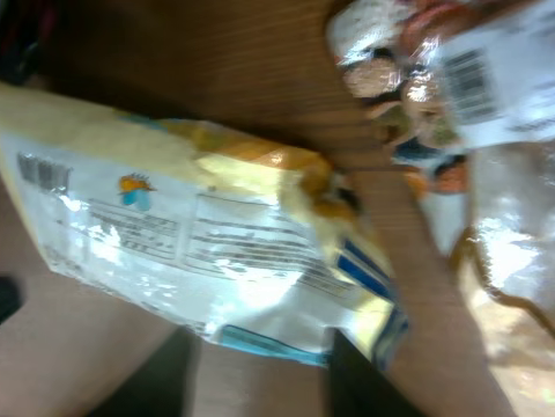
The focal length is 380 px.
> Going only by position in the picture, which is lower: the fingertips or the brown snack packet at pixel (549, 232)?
the fingertips
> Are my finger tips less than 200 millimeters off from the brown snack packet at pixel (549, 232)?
yes
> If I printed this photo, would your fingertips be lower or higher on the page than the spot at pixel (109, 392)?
higher
